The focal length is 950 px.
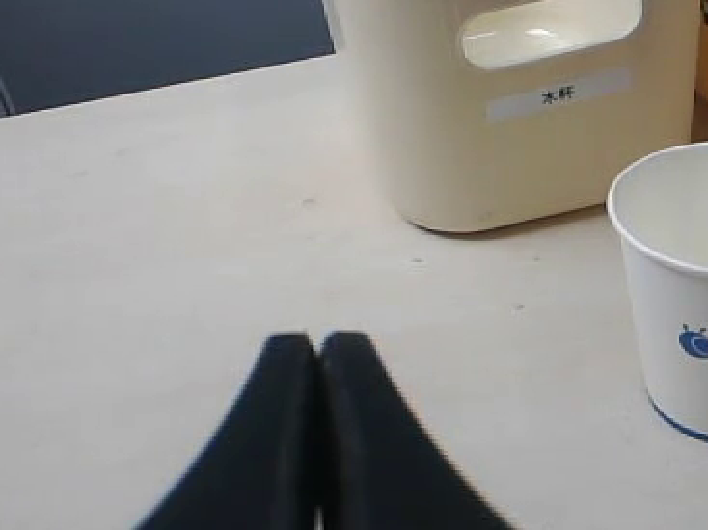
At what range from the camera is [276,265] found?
0.513 meters

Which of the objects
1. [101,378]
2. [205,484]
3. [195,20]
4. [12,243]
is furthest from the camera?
[195,20]

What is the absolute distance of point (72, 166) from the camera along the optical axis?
0.645 m

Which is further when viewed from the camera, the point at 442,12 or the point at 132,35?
the point at 132,35

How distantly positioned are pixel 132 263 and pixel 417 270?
16.6cm

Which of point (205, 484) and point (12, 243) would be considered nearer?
point (205, 484)

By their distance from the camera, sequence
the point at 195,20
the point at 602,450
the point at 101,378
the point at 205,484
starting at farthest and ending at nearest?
the point at 195,20 → the point at 101,378 → the point at 602,450 → the point at 205,484

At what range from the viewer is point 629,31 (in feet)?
1.482

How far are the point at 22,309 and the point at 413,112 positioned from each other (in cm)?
23.9

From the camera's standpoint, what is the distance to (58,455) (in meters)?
0.421

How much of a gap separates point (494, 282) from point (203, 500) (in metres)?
0.398

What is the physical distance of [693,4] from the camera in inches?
18.01

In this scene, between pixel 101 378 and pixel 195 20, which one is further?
pixel 195 20

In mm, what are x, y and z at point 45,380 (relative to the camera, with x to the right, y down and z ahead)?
(-149, 56, 464)

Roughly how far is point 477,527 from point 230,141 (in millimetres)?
574

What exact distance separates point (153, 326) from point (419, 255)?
14.1cm

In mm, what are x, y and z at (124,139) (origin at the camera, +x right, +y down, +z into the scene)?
(-164, -89, 664)

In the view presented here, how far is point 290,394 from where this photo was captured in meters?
0.100

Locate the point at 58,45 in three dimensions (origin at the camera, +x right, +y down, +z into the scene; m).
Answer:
(-0.338, -0.251, 1.055)

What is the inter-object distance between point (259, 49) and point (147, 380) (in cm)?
69.5

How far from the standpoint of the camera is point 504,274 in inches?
18.62

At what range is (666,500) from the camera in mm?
354

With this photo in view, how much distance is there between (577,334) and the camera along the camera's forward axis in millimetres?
430
